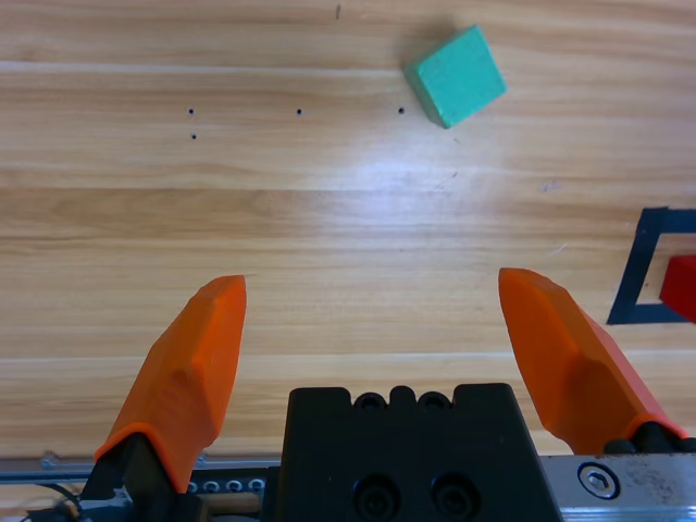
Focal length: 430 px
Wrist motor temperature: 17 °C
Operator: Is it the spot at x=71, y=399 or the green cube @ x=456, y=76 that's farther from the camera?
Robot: spot at x=71, y=399
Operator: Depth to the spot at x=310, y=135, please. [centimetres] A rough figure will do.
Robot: 28
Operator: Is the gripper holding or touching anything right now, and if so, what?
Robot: Nothing, it's empty
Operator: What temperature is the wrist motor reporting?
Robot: 17 °C
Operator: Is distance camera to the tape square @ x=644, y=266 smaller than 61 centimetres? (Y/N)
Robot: Y
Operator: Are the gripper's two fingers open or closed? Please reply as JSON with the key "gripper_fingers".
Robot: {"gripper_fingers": "open"}
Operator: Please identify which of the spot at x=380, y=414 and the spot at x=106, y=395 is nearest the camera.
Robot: spot at x=380, y=414
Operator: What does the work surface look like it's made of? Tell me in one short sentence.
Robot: It seems to be made of wood, or something with a wood-grain finish.
